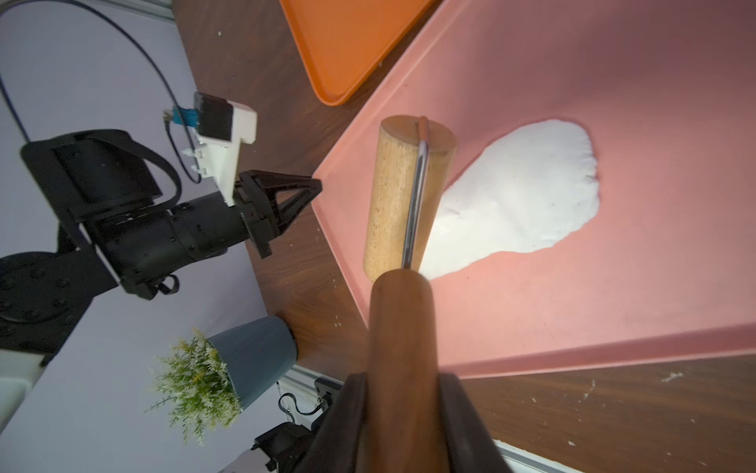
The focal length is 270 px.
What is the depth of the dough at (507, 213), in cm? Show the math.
Real size ~ 8.3 cm
Edge pixels: (489, 146), (518, 252)
Size in the image = sqrt((518 - 489)**2 + (252 - 146)**2) = 110 px
Depth = focal length * real size / size in the image = 270 * 8.3 / 110 = 20.4 cm
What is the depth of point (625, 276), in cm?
17.8
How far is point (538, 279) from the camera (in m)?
0.213
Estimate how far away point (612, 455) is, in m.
0.210
